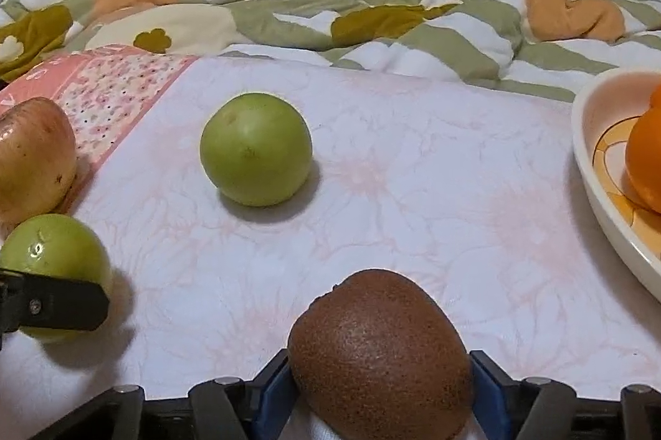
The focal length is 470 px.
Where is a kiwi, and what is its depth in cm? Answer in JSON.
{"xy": [377, 359], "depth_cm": 12.3}
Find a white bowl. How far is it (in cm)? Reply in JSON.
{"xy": [620, 92], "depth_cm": 23.8}
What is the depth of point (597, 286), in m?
0.19
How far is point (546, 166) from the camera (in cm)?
23.3
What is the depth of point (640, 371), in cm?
16.4
